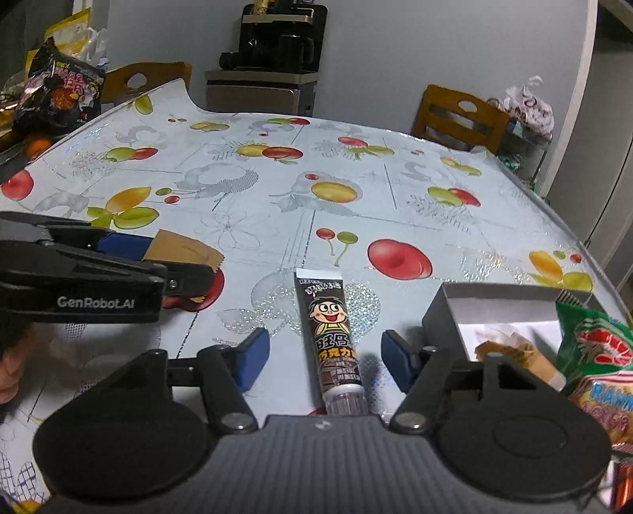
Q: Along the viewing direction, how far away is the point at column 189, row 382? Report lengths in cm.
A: around 8.0 cm
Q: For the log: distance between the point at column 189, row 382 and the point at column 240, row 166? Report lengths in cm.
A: around 33.9 cm
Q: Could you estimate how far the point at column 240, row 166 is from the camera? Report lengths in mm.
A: around 367 mm
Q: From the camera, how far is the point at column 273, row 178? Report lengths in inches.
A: around 13.6 in
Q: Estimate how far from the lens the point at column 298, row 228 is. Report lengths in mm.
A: around 270 mm
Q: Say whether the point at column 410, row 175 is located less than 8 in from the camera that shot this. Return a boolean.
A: false
